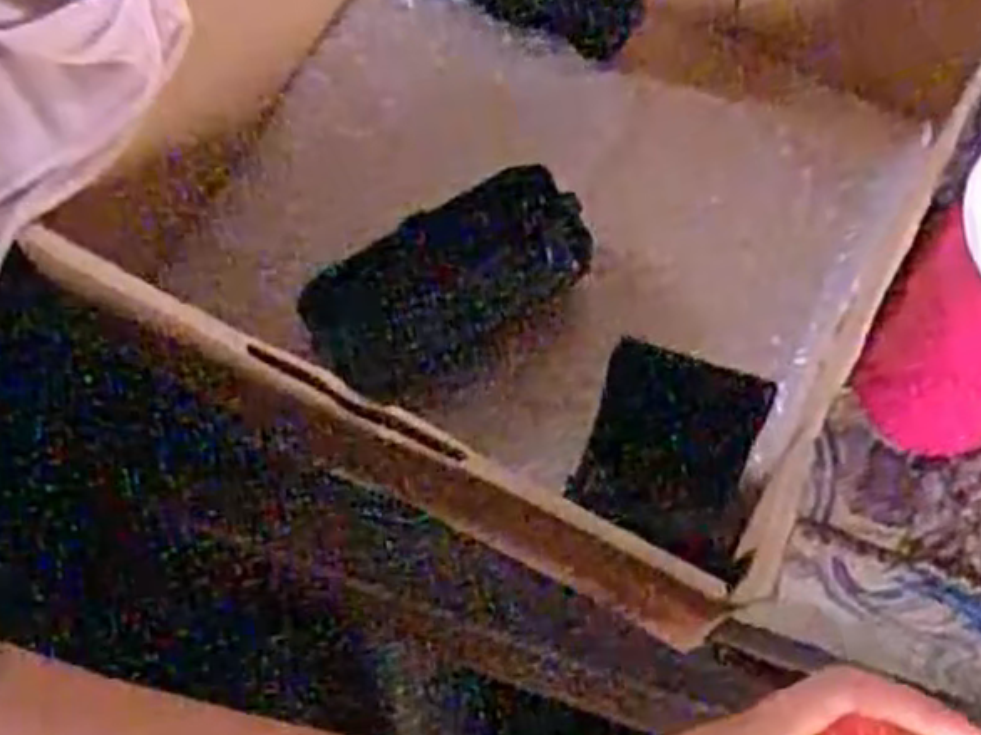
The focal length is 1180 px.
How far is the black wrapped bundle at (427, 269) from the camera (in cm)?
46.2
